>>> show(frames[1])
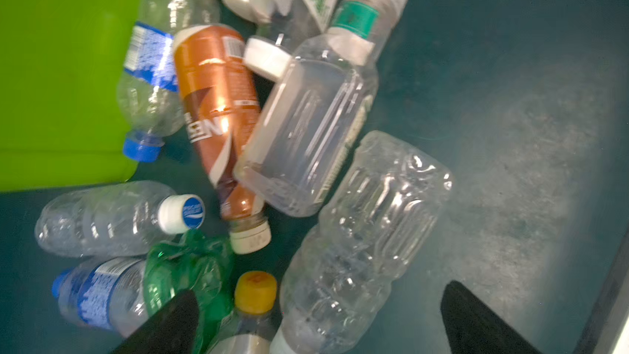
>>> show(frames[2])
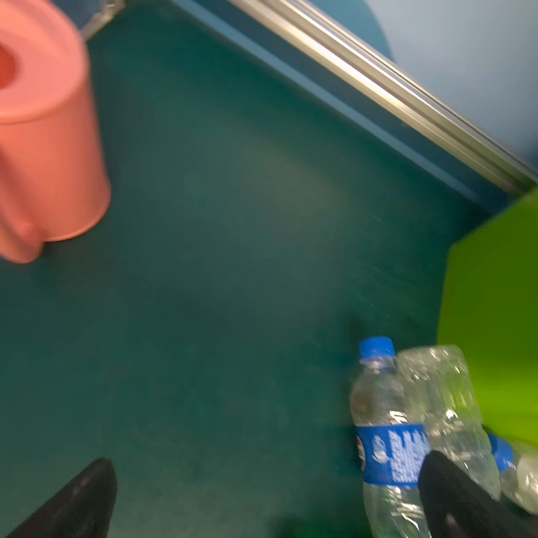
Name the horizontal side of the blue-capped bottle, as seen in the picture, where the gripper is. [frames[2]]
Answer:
left
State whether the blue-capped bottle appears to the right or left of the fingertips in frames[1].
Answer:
left
